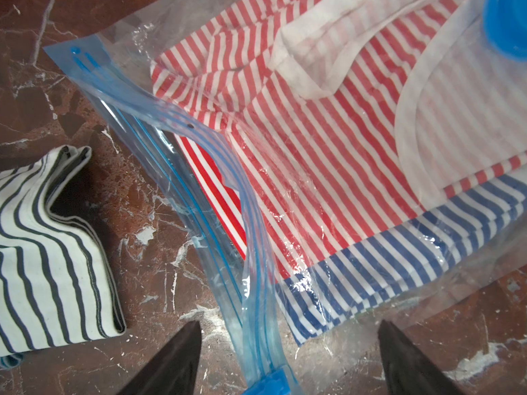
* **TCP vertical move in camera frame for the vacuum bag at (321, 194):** up
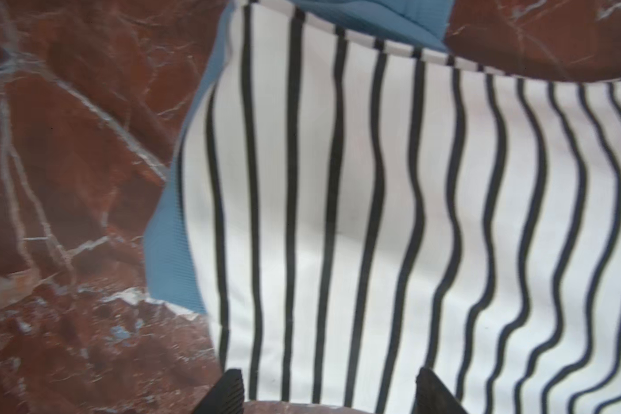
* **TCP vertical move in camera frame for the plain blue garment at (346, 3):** up
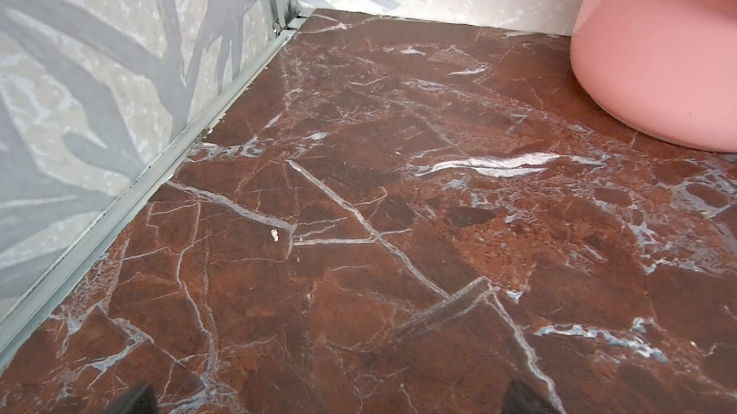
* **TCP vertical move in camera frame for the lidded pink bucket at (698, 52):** up
